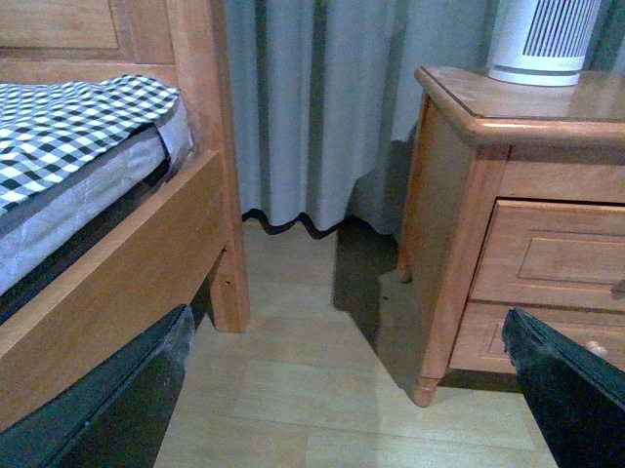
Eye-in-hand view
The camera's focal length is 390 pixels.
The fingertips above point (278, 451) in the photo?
yes
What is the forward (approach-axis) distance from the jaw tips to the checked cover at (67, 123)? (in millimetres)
288 mm
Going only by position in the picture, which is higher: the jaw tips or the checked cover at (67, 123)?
the checked cover at (67, 123)
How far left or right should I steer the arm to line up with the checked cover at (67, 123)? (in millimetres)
left 235 mm
